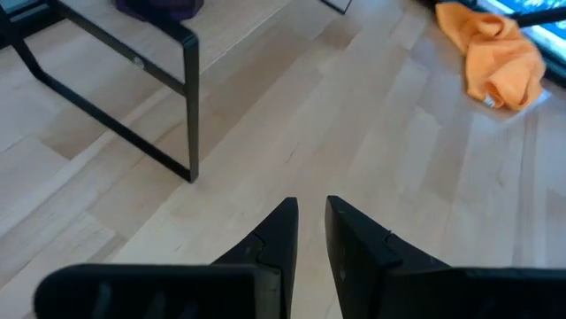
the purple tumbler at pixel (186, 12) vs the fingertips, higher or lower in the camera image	higher
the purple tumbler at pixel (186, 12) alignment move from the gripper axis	left: 77 mm; up: 84 mm
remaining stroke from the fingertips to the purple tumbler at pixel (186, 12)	115 mm
